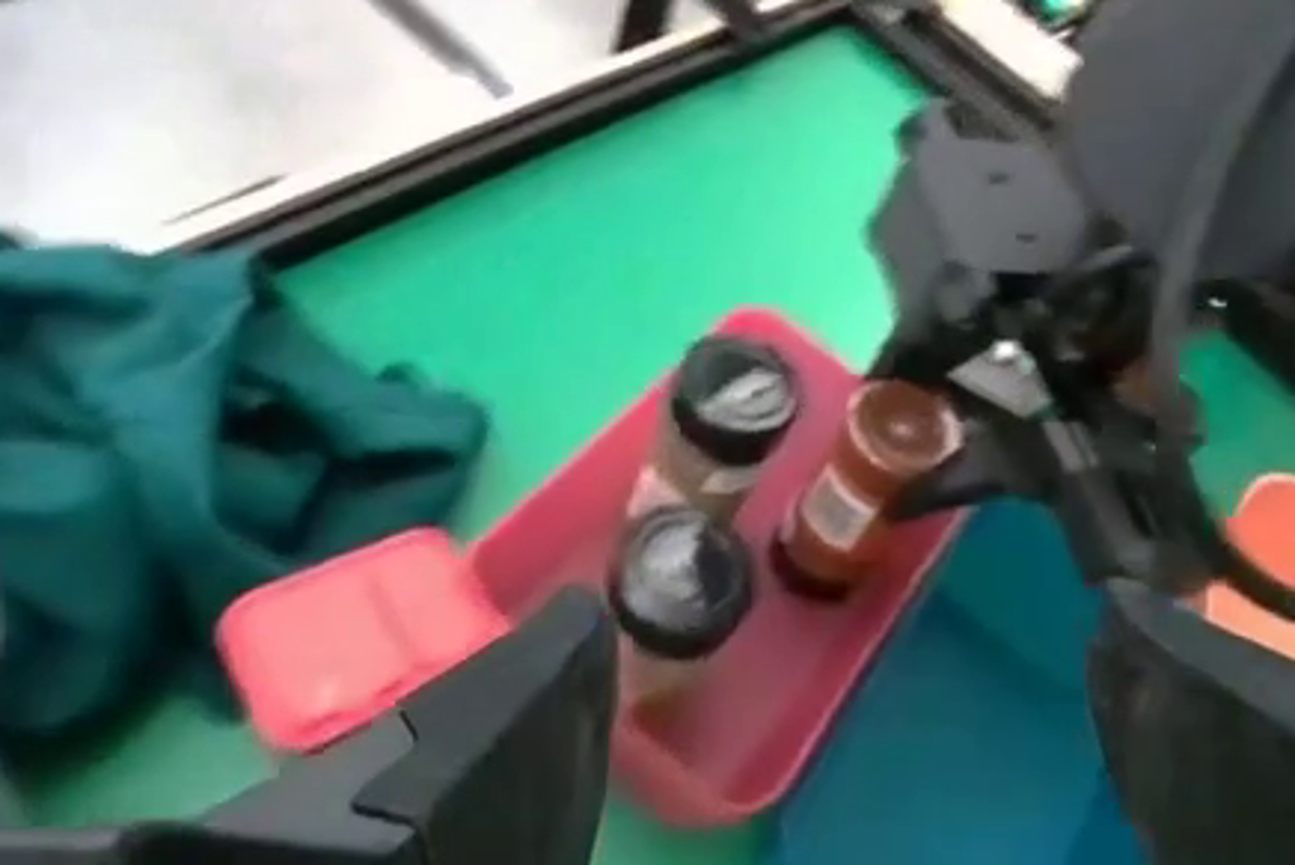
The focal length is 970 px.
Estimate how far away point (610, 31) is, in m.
2.073
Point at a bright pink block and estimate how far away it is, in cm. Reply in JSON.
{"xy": [348, 628], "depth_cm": 26.8}
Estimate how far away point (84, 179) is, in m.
1.420
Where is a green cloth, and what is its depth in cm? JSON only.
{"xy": [66, 429], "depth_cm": 29.9}
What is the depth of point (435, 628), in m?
0.276
